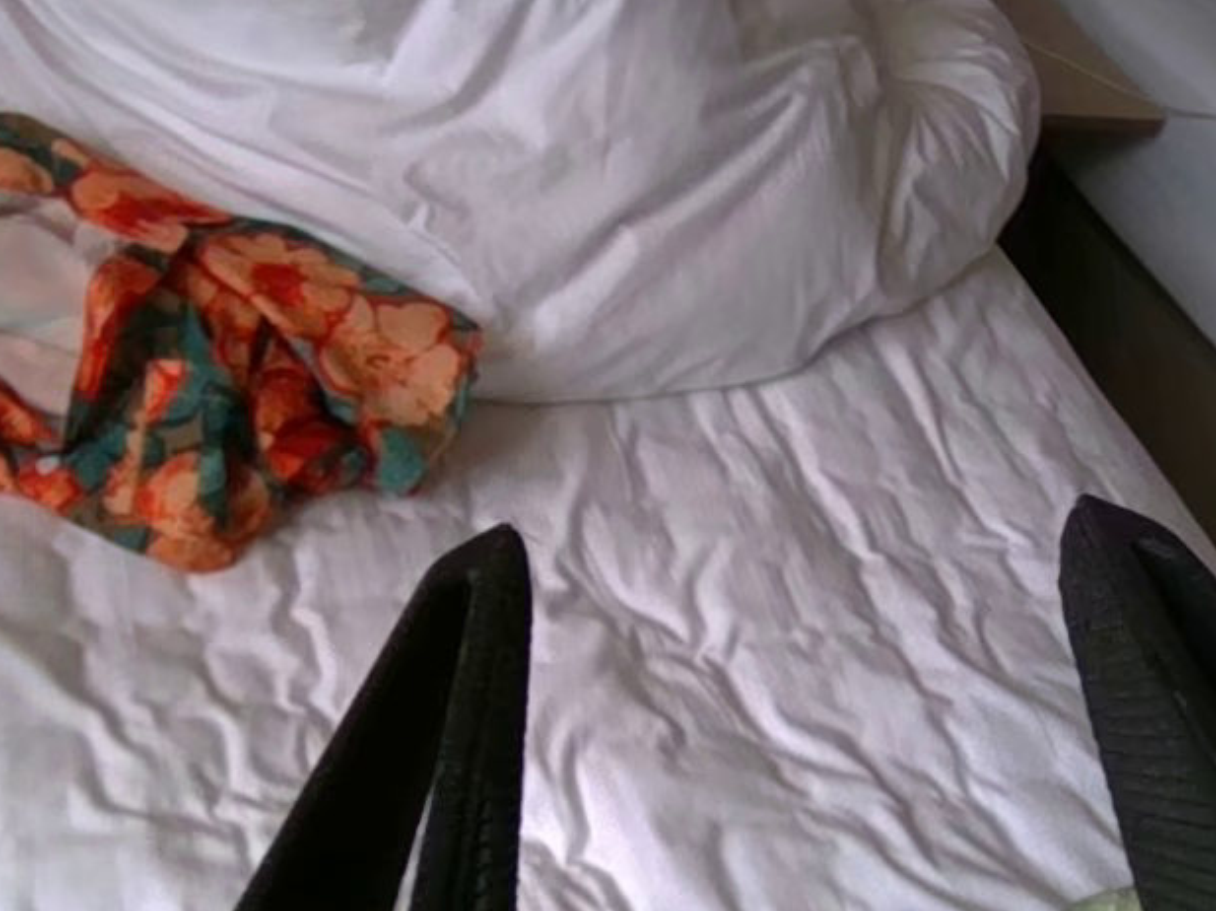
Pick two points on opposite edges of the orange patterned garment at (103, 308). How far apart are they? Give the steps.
Actual span ≈ 21.0 cm
Edge pixels: (25, 499), (155, 183)
Apparent span = √((155 - 25)² + (499 - 183)²) = 342 px
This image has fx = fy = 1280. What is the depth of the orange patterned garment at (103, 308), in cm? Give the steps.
Distance = focal length × actual span / apparent span = 1280 × 21.0 / 342 = 78.6 cm
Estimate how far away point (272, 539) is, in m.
0.793
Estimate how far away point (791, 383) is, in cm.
99.9
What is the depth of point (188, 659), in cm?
72.7
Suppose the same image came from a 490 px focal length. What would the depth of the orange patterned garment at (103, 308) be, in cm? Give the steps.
Distance = focal length × actual span / apparent span = 490 × 21.0 / 342 = 30.1 cm
